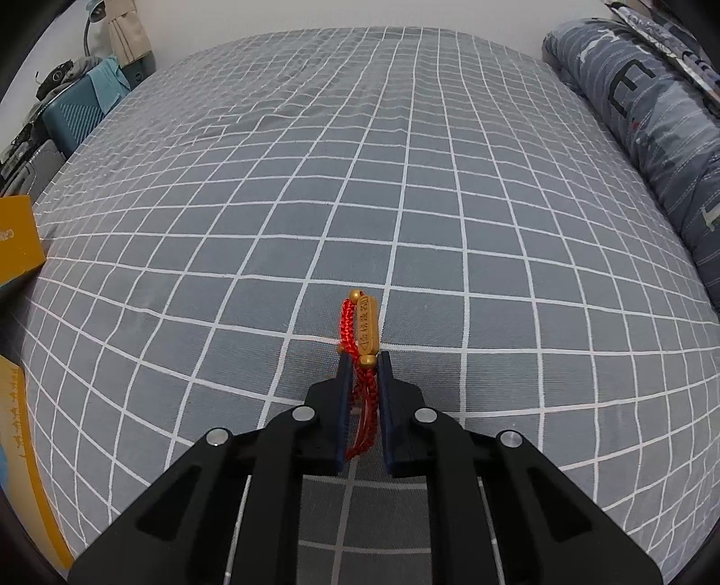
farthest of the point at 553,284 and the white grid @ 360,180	the white grid @ 360,180
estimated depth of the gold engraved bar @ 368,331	12.0 centimetres
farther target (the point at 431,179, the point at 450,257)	the point at 431,179
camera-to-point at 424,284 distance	16.8 centimetres
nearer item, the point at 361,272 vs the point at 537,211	the point at 361,272
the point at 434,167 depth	24.5 centimetres
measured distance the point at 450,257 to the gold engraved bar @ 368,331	9.2 centimetres
